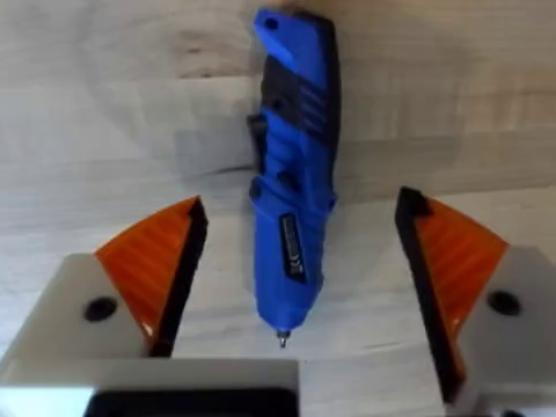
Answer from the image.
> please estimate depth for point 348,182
29.7 cm
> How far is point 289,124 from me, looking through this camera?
24.1 cm
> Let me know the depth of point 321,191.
25.4 cm
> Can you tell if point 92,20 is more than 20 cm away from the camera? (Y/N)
Y
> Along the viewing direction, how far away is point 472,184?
30.9 cm
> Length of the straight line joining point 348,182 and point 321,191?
4.9 cm
